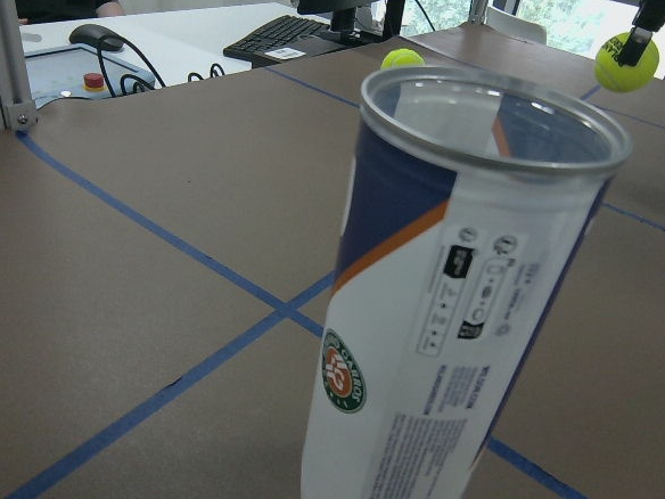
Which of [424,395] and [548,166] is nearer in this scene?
[548,166]

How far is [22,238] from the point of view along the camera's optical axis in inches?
15.99

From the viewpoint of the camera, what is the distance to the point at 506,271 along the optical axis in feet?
0.456

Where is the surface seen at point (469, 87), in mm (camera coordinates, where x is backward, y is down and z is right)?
(-179, -55, 47)

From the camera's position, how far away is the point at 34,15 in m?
1.416

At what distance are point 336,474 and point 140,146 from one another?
451 mm

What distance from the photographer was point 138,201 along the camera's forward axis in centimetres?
47.1

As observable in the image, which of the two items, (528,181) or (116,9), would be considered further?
(116,9)

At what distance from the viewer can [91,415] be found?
0.291m

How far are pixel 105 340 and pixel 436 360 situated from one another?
25.0 cm

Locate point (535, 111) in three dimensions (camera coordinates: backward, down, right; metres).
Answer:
(-0.174, -0.046, 0.068)

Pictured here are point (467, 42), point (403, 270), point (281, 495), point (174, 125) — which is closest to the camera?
point (403, 270)

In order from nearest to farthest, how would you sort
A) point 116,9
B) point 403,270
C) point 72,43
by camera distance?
point 403,270
point 72,43
point 116,9

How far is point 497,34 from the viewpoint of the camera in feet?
4.266

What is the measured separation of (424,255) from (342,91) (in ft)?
2.261

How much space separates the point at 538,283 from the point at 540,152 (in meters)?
0.051

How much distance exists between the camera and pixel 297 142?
24.26 inches

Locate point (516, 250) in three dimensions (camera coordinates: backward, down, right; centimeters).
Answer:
(-13.5, 0.0, 4.7)

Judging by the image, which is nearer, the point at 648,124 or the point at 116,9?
the point at 648,124

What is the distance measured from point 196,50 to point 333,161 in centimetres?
75.7

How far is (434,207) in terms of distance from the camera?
0.132 meters

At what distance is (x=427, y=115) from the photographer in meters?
0.176

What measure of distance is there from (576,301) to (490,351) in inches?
12.75
